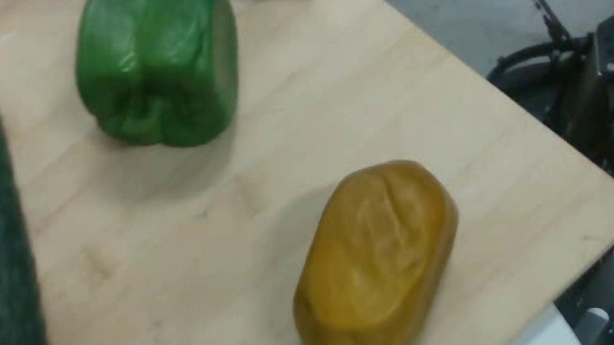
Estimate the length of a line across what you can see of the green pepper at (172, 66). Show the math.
Physical span ≈ 7.9 cm
Endpoints: (75, 66), (237, 66)
Span in pixels = 237 − 75 = 162 px
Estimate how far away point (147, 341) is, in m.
0.33
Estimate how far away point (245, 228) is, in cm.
34.7
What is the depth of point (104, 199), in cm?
36.1
